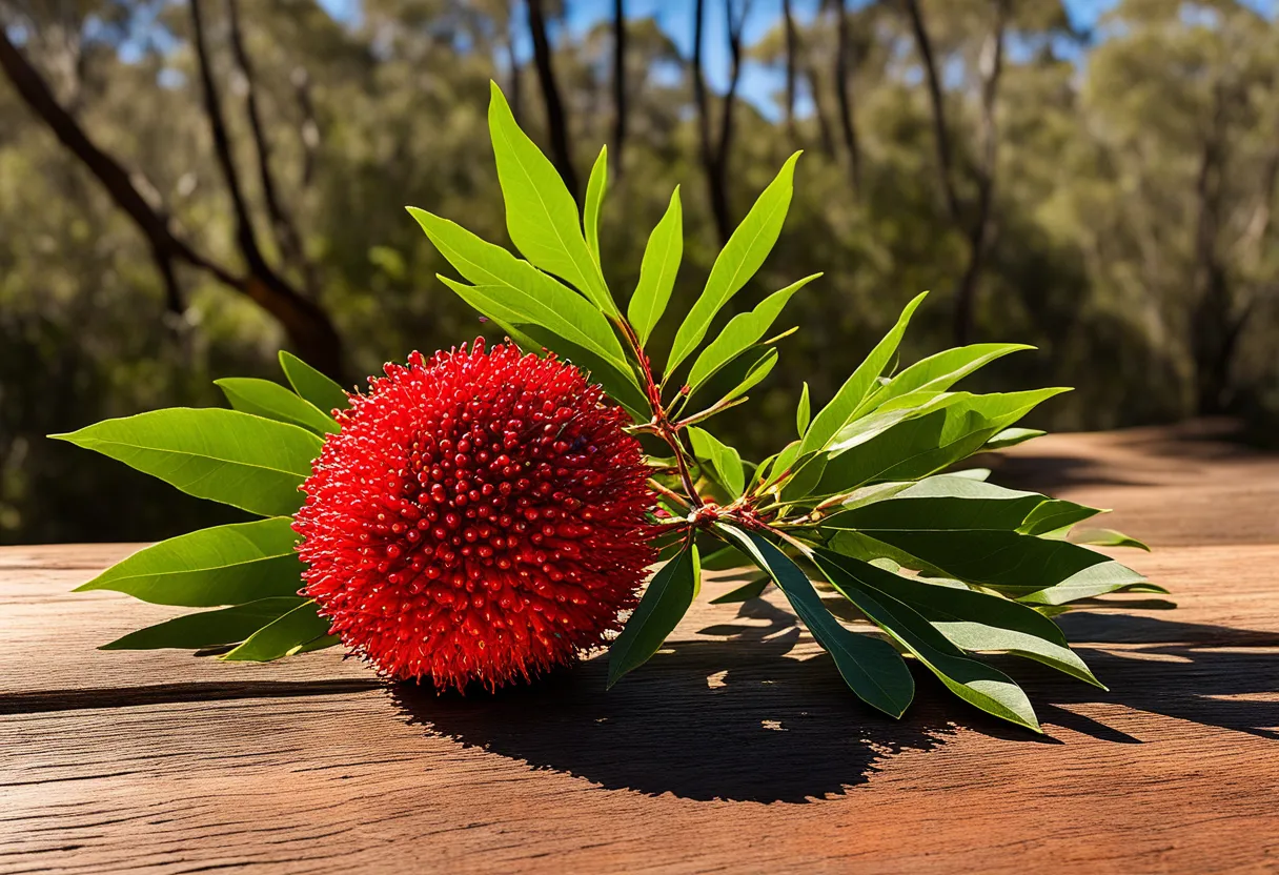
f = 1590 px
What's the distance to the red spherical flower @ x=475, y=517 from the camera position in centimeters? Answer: ~40.3 cm
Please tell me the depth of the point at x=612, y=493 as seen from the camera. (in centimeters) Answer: ~42.0 cm
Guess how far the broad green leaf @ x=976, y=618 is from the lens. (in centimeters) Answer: ~43.8 cm
